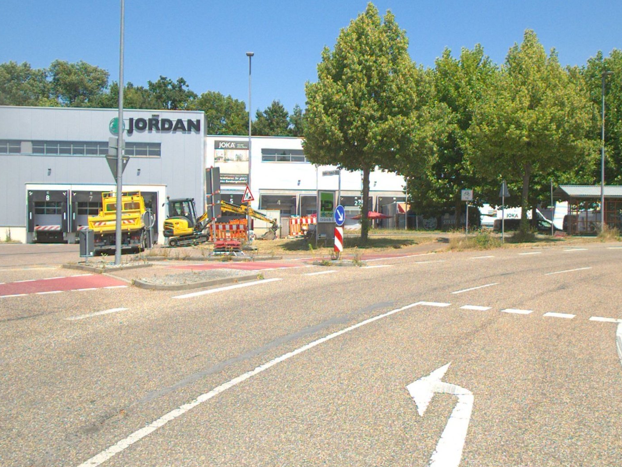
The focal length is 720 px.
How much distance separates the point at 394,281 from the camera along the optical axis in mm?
17107

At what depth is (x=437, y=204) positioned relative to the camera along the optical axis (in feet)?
142

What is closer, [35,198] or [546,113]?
[546,113]

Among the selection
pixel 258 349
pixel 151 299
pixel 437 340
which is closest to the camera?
pixel 258 349

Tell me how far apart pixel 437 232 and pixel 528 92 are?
11948mm

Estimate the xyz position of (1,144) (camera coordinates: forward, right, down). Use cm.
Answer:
(6431, -2735, -752)

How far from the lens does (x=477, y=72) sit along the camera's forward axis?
44874 mm

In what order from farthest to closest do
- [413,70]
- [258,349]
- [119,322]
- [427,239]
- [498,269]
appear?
[427,239]
[413,70]
[498,269]
[119,322]
[258,349]

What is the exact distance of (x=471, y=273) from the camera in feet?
64.0

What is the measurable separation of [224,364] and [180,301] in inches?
218

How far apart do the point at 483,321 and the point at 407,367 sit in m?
4.01

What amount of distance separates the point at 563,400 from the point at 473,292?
895cm

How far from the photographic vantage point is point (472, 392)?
6596 mm

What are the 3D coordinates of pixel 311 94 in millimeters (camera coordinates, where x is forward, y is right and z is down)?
(31978, 16, -5893)

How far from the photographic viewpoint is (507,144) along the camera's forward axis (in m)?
32.2

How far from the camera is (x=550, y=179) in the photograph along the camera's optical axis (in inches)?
1662

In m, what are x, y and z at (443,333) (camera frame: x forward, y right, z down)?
(9.98, 1.84, 1.33)

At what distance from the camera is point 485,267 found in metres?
21.7

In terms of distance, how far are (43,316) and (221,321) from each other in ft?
9.38

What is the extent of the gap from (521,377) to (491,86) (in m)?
28.7

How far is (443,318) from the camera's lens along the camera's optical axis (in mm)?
11456

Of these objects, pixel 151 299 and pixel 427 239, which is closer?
pixel 151 299

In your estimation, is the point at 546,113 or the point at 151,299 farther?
the point at 546,113
